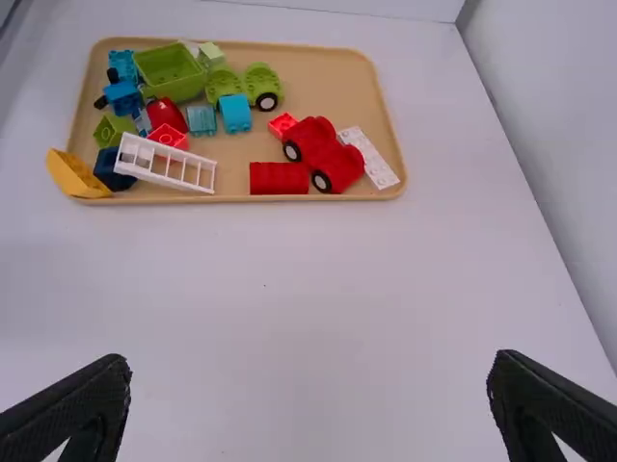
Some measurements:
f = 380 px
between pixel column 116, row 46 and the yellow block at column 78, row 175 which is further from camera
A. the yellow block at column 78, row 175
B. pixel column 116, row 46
B.
